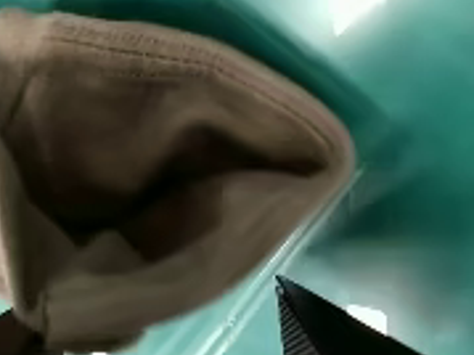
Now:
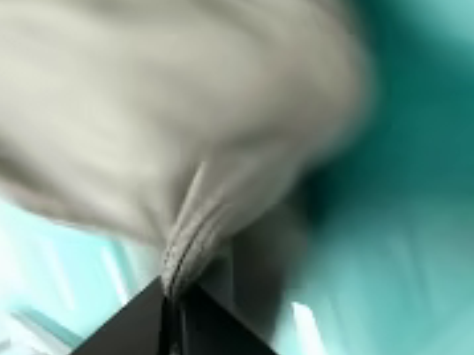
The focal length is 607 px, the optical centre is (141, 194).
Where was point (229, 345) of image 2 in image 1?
on the gripper
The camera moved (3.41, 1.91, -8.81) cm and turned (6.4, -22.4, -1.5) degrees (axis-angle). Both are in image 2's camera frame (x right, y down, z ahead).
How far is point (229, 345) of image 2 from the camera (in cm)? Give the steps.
Match in image 1: it moves with the camera, so can't triangulate
Depth by eye ≈ 14.2 cm
